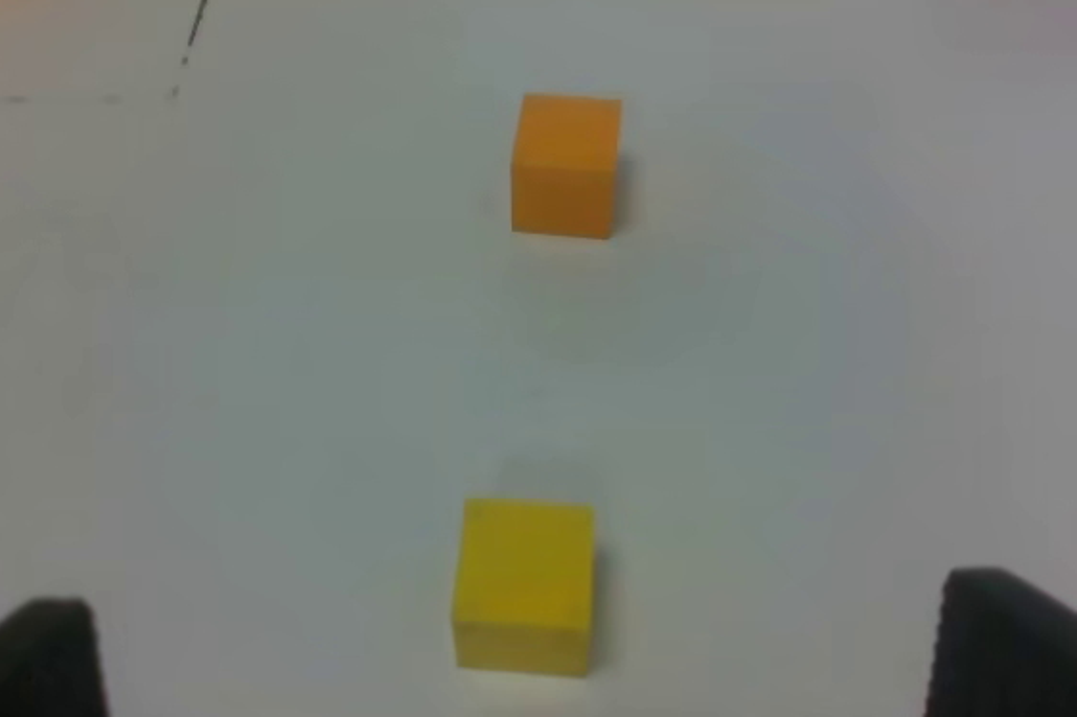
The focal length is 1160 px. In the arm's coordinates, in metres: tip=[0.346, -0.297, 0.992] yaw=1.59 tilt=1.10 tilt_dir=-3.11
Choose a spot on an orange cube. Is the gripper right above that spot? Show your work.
Orange cube: pixel (568, 165)
Where the gripper would land: below the image
Offset right in the image ≈ 0.035 m
Offset up in the image ≈ 0.227 m
Image right, in the arm's axes = (cos(yaw), sin(yaw)) = (cos(1.59), sin(1.59)) = (-0.019, 1.000)
Image up, in the arm's axes = (-sin(yaw), cos(yaw)) = (-1.000, -0.019)
Move = offset right × image right + offset up × image up = 0.035 × (-0.019, 1.000) + 0.227 × (-1.000, -0.019) = (-0.228, 0.031) m
Target = tip + move = (0.346, -0.297) + (-0.228, 0.031) = (0.118, -0.266) m
Length of the move = √((-0.228)² + 0.031²) = 0.230 m
Lined up (within 0.02 m)? 0.230 ≥ 0.02, so no
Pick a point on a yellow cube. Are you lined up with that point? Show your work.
Yellow cube: pixel (524, 585)
Where the gripper would land: below the image
Offset right in the image ≈ 0.015 m
Offset up in the image ≈ 0.086 m
Image right, in the arm's axes = (cos(yaw), sin(yaw)) = (cos(1.59), sin(1.59)) = (-0.019, 1.000)
Image up, in the arm's axes = (-sin(yaw), cos(yaw)) = (-1.000, -0.019)
Move = offset right × image right + offset up × image up = 0.015 × (-0.019, 1.000) + 0.086 × (-1.000, -0.019) = (-0.086, 0.013) m
Target = tip + move = (0.346, -0.297) + (-0.086, 0.013) = (0.260, -0.284) m
Length of the move = √((-0.086)² + 0.013²) = 0.087 m
Lined up (within 0.02 m)? 0.087 ≥ 0.02, so no
